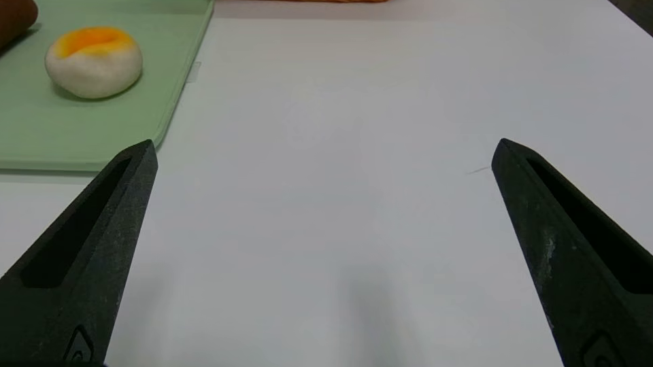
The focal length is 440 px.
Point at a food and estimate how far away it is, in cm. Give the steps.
Pixel: (95, 55)
Edge pixels: (48, 72), (140, 53)
Apparent span = √((140 - 48)² + (72 - 53)²) = 94 px
True span ≈ 6.2 cm
Distance = focal length · true span / apparent span = 440 · 6.2 / 94 = 29.0 cm
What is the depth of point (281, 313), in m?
0.197
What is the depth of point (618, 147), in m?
0.281
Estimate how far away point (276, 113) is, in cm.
30.6
